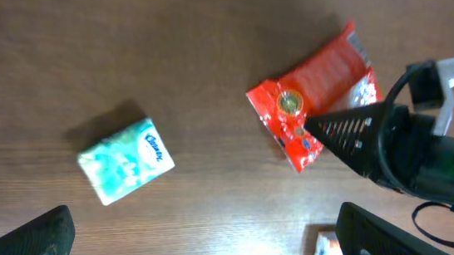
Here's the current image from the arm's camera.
- Wedging a spacer between the red packet at <331, 85> and the small green packet at <129, 158>, should it be placed just right or left of the red packet at <331, 85> in the image?
= left
- If this image loads line by line from the top down, which of the red packet at <331, 85> or the small green packet at <129, 158> appears on screen first?
= the red packet
- If a divider were set up midway between the red packet at <331, 85> and the small green packet at <129, 158>, which compartment would the small green packet at <129, 158> end up in, from the camera's view: left or right?
= left
- If you crop this photo a little at a time from the top edge, which of the red packet at <331, 85> or the small green packet at <129, 158> gets cut off first?
= the red packet
